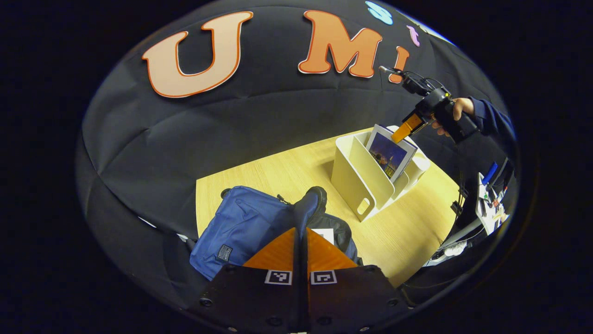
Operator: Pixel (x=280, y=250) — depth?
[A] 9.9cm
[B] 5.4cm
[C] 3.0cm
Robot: [A] 9.9cm
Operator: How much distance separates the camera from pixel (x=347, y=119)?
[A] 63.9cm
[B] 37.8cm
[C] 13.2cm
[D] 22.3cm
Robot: [A] 63.9cm
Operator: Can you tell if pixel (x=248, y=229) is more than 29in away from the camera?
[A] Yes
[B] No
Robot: [B] No
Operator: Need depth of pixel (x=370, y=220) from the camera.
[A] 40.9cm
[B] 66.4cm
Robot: [A] 40.9cm
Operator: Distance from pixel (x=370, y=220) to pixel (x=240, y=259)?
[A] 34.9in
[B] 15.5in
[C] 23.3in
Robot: [B] 15.5in
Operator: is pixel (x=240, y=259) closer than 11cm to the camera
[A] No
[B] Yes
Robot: [A] No
